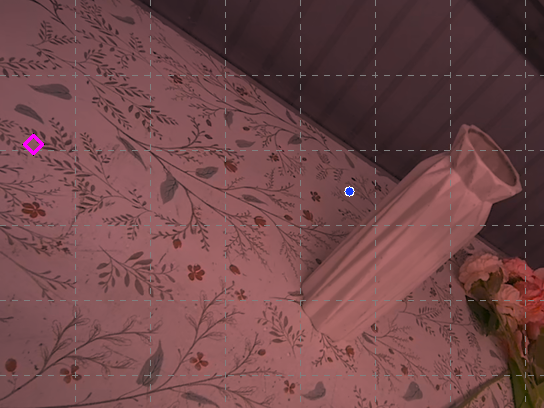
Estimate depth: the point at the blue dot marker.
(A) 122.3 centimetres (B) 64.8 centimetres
(B)

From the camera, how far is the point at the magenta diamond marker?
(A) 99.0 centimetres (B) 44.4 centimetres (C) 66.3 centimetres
(B)

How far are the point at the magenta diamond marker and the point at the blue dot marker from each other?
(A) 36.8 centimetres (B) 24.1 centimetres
(A)

